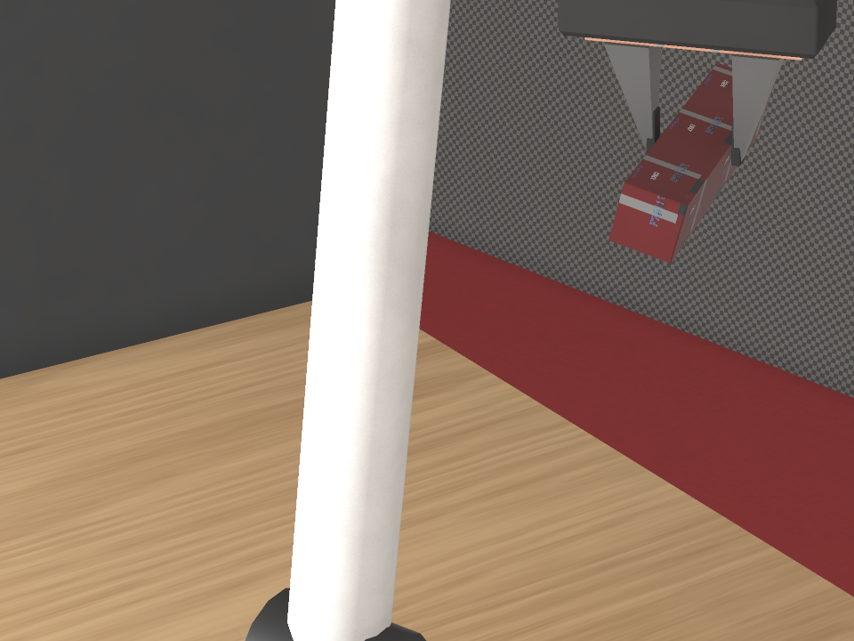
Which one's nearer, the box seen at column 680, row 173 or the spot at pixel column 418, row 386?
box seen at column 680, row 173
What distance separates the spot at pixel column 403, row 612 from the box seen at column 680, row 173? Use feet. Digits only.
1.1
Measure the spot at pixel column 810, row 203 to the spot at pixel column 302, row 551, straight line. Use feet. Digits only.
8.5
